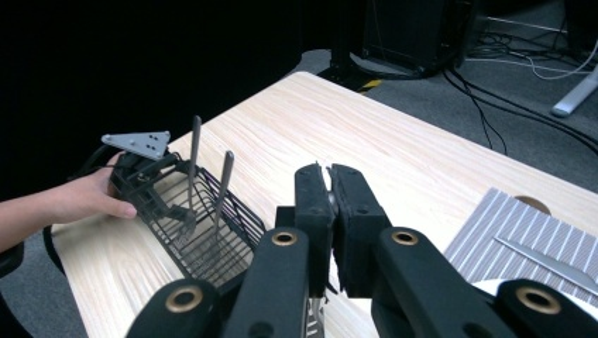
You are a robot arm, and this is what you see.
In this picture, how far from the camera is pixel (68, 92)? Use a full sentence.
The depth of pixel (68, 92) is 970 millimetres.
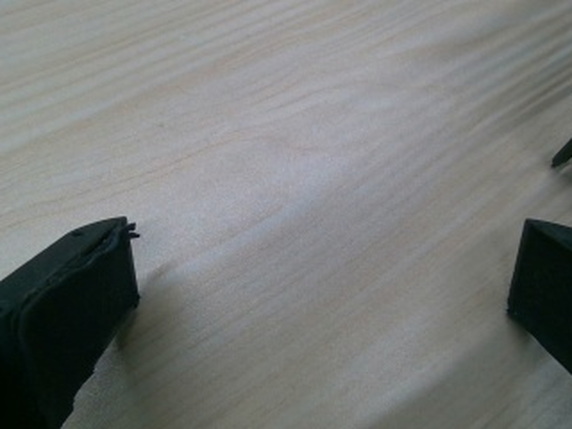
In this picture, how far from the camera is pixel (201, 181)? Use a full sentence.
The depth of pixel (201, 181) is 116 millimetres.
